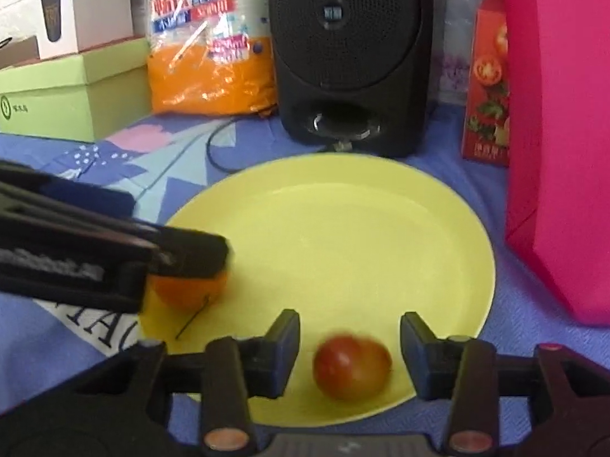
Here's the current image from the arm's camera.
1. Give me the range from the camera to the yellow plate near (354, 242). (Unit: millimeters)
approximately 234mm
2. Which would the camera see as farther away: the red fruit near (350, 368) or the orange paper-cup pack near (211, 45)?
the orange paper-cup pack
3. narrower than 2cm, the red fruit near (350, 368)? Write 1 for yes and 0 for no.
0
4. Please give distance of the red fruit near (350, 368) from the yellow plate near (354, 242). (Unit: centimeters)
approximately 9.6cm
